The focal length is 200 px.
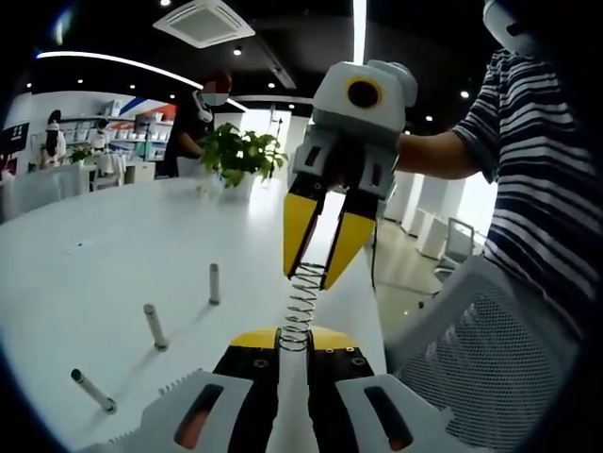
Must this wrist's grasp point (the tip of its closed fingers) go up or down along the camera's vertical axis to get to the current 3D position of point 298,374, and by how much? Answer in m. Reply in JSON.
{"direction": "down", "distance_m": 0.083}

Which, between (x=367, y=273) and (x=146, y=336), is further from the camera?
(x=367, y=273)

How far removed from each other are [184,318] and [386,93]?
301mm

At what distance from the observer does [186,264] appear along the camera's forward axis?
30.1 centimetres

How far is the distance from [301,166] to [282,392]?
19.5cm

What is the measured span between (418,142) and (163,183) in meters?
1.161

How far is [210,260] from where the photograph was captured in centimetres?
33.3

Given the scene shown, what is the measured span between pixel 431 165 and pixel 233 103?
6.240 meters

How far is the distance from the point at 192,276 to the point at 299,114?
219.37 inches

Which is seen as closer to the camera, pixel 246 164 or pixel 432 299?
pixel 432 299

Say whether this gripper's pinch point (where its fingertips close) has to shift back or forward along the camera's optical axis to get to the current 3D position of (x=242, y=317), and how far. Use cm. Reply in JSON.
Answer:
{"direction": "forward", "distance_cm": 11.3}

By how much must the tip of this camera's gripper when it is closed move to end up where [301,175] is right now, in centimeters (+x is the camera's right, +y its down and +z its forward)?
(-0.2, -9.9, 1.7)

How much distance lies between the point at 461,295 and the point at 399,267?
9.825 feet

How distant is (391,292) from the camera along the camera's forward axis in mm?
2084

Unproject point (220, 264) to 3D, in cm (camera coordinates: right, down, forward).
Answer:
(-13.7, 5.4, 33.1)

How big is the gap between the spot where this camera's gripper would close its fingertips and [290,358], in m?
0.102

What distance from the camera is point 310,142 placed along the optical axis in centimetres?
14.8

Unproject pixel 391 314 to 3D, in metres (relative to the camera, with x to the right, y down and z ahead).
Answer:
(0.908, 0.789, 1.689)

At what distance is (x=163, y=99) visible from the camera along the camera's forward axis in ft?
10.740

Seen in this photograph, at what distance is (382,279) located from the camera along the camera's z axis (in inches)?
91.66

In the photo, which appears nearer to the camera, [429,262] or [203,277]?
[203,277]

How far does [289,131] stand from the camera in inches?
189.98

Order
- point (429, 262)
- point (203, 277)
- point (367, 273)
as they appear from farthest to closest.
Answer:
point (429, 262)
point (367, 273)
point (203, 277)

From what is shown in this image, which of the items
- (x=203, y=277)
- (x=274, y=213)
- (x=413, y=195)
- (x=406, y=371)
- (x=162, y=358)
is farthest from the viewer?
(x=413, y=195)

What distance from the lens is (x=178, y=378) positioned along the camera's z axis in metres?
0.122

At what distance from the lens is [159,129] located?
3.373 metres

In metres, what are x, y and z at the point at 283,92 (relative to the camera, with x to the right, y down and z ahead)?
(-0.395, -3.586, 4.166)
